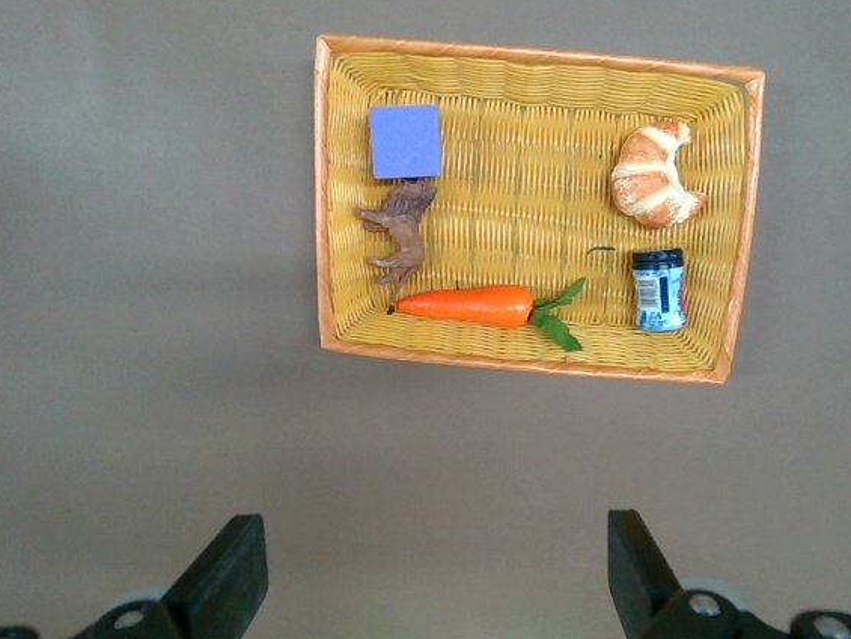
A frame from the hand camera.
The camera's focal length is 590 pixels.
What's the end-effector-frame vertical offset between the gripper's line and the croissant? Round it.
up by 0.12m
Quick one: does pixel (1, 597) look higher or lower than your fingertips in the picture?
lower
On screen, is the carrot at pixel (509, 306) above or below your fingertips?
above
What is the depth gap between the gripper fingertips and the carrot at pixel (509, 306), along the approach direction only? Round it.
0.41m
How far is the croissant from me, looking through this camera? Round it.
0.54m
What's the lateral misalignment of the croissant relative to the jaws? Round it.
right by 0.17m
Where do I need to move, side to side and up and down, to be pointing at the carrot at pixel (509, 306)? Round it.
right by 0.05m, up by 0.01m
